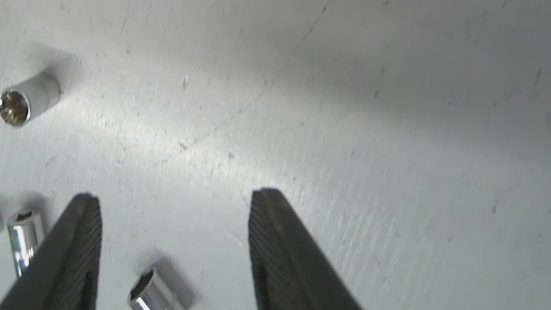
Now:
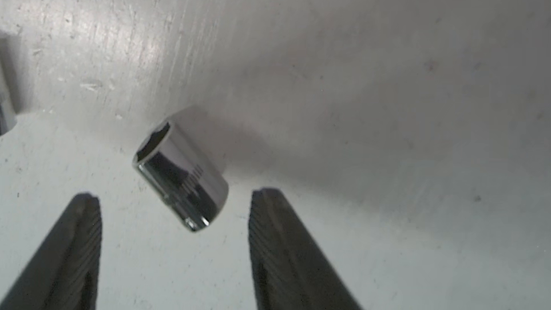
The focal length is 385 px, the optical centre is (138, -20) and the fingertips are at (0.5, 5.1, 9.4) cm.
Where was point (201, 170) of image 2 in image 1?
[173, 305]
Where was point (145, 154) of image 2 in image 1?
[137, 293]
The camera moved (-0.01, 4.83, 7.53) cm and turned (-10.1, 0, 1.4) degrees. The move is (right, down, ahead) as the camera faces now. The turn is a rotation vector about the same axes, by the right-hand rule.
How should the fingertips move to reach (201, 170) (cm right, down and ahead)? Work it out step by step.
Match in image 1: (173, 305)
Lens distortion: small, but non-square pixels can throw off triangulation
Estimated depth ≈ 10.9 cm
Right of the camera ≈ 1.8 cm
Down from the camera ≈ 5.0 cm
Offset = (right, down, depth) - fingertips = (1.8, 5.0, 10.9) - (0.5, 5.1, 9.4) = (1.3, -0.1, 1.5) cm
Is that point where the fingertips would close? maybe
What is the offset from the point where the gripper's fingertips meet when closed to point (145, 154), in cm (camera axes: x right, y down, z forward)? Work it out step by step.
Match in image 1: (137, 293)
Lens distortion: small, but non-square pixels can throw off triangulation
Estimated depth ≈ 10.9 cm
Right of the camera ≈ 0.2 cm
Down from the camera ≈ 4.6 cm
Offset = (right, down, depth) - fingertips = (0.2, 4.6, 10.9) - (0.5, 5.1, 9.4) = (-0.3, -0.5, 1.5) cm
Is that point where the fingertips would close? no
